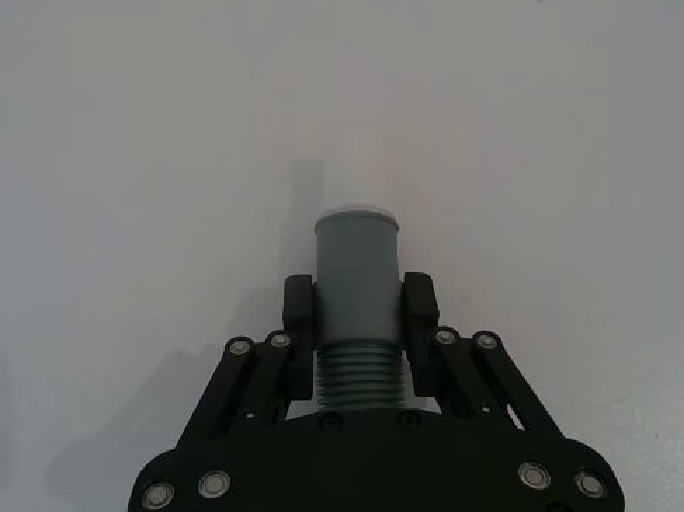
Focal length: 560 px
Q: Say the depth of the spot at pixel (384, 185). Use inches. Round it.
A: 7
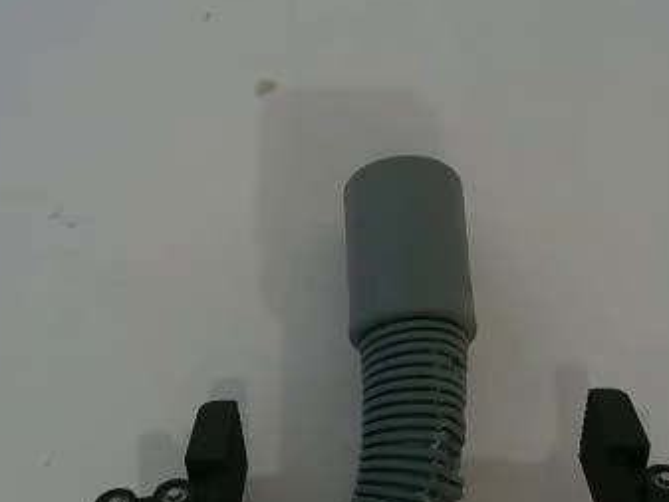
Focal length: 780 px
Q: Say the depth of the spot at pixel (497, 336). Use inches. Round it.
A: 7
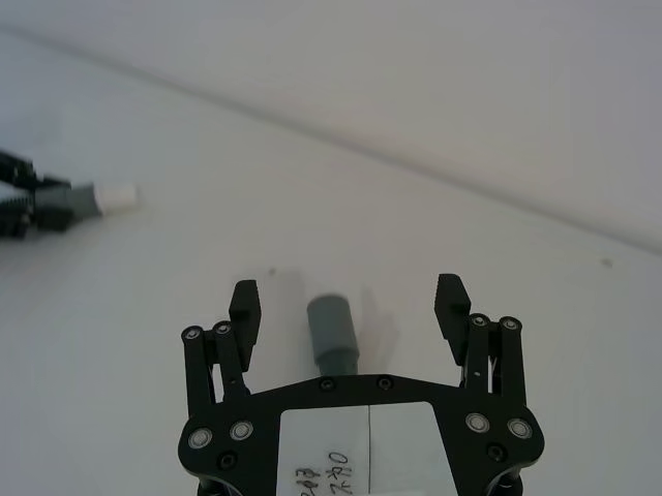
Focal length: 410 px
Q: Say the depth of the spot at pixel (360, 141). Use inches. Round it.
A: 16
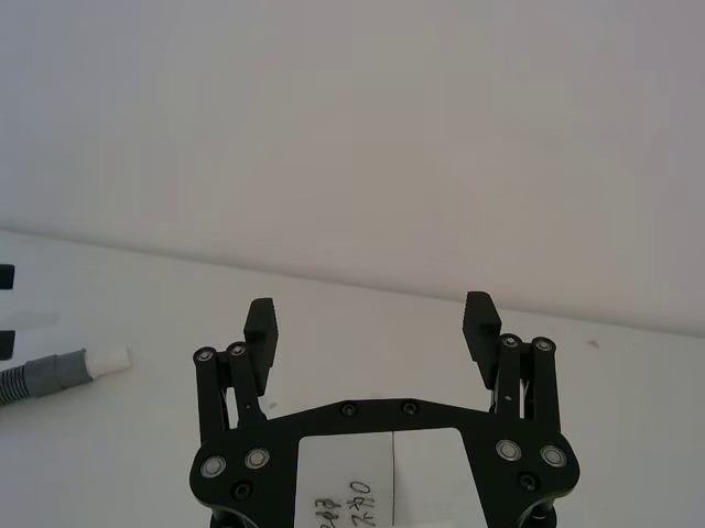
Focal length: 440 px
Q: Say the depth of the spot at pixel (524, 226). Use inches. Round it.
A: 16
